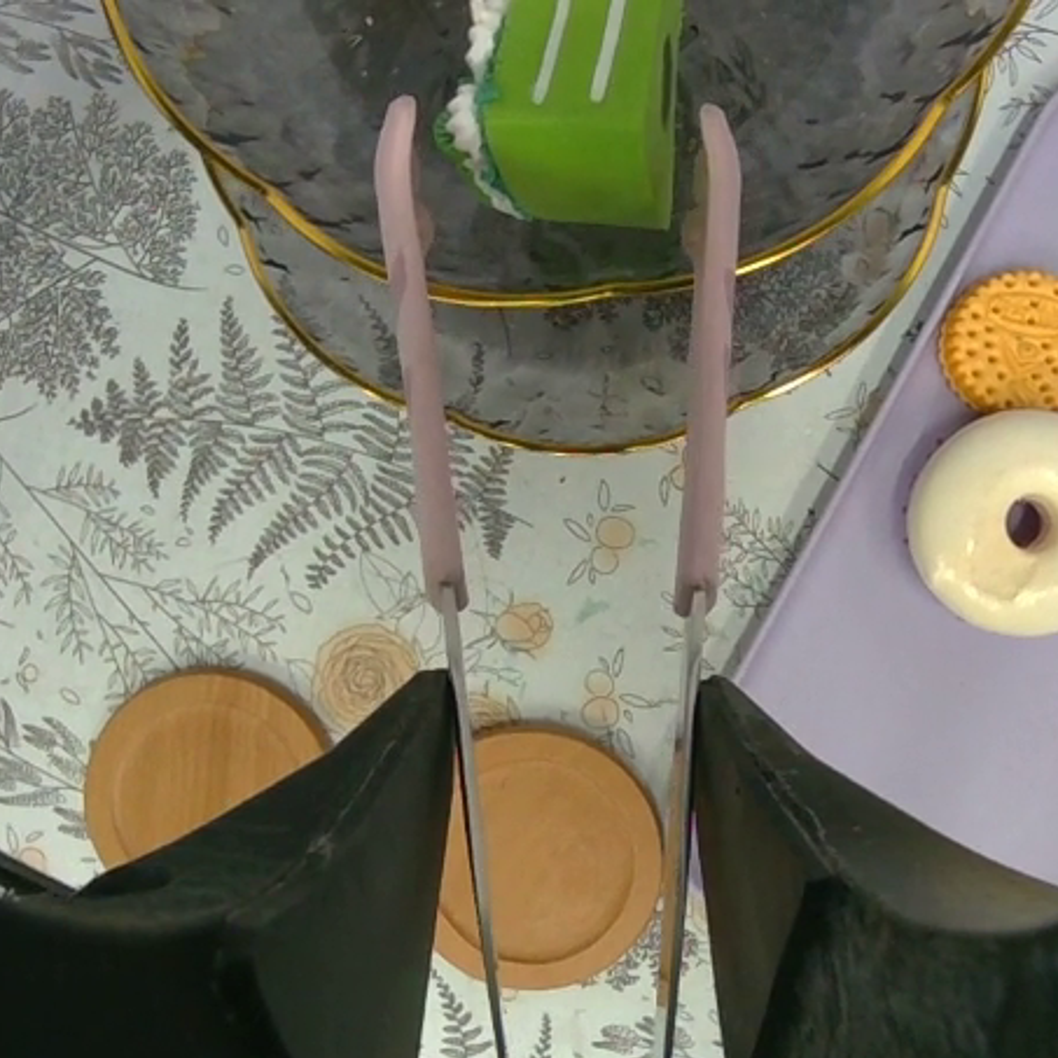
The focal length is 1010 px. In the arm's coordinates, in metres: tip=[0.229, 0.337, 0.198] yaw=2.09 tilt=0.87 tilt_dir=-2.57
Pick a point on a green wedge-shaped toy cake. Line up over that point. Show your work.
Green wedge-shaped toy cake: pixel (568, 106)
Spot straight below the gripper: (614, 620)
Gap right in the picture ~ -0.002 m
Gap up in the picture ~ 0.100 m
Picture right, in the arm's axes = (cos(yaw), sin(yaw)) = (cos(2.09), sin(2.09)) = (-0.496, 0.868)
Picture up, in the arm's axes = (-sin(yaw), cos(yaw)) = (-0.868, -0.496)
Move = gap right * picture right + gap up * picture up = -0.002 * (-0.496, 0.868) + 0.100 * (-0.868, -0.496) = (-0.086, -0.051) m
Target = tip + move = (0.229, 0.337) + (-0.086, -0.051) = (0.143, 0.286) m
Length of the move = sqrt((-0.086)**2 + (-0.051)**2) = 0.100 m
Lined up already (within 0.02 m)? 0.100 >= 0.02, so no
